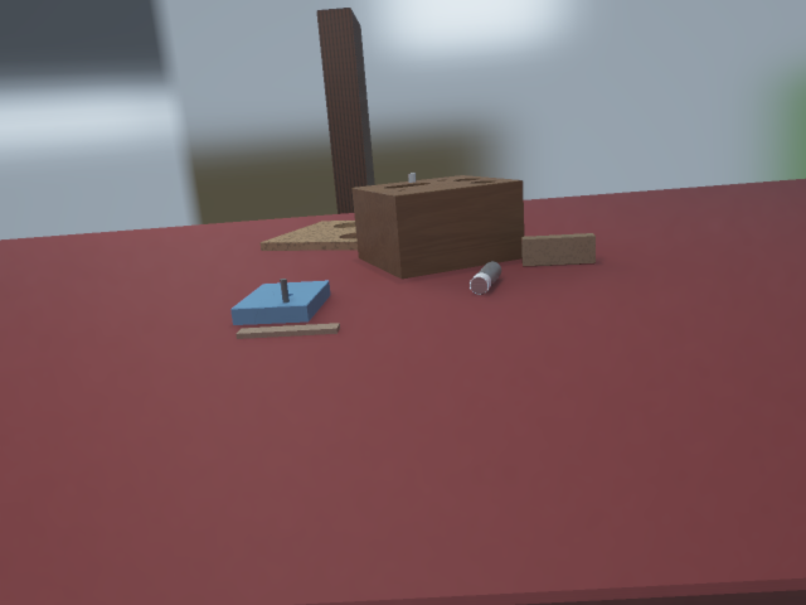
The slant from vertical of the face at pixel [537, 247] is 0°.
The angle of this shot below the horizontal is 15°.
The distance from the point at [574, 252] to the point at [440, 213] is 4.7 in.
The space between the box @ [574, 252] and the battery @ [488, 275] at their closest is 1.7 in.
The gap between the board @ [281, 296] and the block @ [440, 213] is 2.6 in.
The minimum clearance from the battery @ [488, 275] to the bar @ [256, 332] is 4.3 in.
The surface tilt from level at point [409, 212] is 90°.
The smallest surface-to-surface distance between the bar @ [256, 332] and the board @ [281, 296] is 0.7 in.
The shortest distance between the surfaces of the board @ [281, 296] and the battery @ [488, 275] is 4.3 in.
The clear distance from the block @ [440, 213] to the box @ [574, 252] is 0.8 in.
